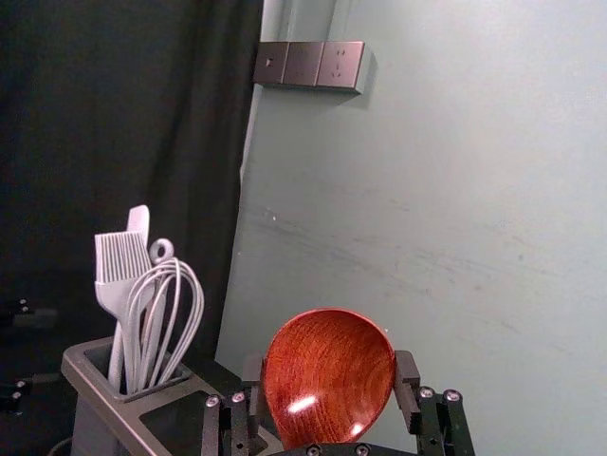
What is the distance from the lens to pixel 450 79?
2.141 ft

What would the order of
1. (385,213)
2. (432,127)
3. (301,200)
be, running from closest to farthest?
(432,127) < (385,213) < (301,200)

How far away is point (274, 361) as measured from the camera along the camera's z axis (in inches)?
6.30

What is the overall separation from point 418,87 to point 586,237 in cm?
36.9

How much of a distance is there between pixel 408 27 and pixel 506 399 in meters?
0.680

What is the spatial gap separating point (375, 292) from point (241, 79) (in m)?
0.556

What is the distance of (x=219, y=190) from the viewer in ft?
2.959

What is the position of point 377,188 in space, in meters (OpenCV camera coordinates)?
(0.147, -0.080, 0.741)

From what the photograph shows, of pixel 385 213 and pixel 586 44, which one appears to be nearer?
pixel 586 44

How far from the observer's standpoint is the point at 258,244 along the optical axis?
0.921 m

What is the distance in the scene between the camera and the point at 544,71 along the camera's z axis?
57.4 centimetres

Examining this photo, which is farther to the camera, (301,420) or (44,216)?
(44,216)

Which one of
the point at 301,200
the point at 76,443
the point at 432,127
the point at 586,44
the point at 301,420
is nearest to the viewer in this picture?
the point at 301,420

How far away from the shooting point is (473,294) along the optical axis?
647 mm

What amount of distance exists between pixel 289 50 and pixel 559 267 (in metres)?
0.645

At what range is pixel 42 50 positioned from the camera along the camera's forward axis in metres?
0.632

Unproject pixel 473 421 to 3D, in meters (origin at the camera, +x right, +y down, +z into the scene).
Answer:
(0.302, 0.340, 0.655)

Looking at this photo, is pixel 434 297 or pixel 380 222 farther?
pixel 380 222

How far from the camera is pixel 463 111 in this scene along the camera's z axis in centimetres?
64.4

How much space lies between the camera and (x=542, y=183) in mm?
584

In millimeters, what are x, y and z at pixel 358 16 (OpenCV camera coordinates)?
(112, -423, 740)

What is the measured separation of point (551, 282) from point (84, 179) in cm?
86.3

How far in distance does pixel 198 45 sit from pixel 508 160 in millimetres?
656
